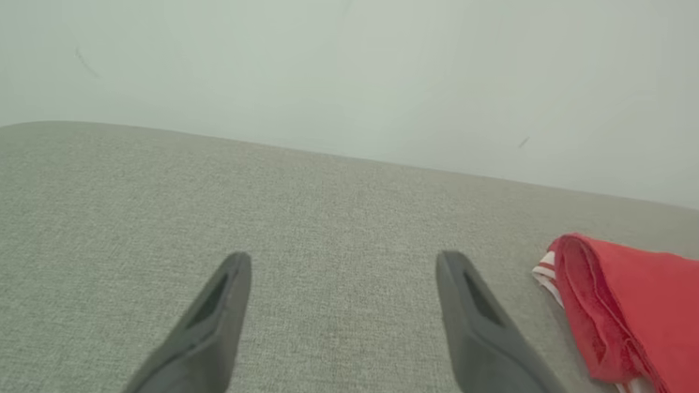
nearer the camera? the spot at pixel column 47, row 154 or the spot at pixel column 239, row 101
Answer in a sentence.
Of the spot at pixel column 47, row 154 and the spot at pixel column 239, row 101, nearest the camera position is the spot at pixel column 47, row 154.
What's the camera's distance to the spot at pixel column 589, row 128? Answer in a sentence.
The spot at pixel column 589, row 128 is at a depth of 64.4 cm.
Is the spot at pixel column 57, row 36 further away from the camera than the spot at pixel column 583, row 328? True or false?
True.
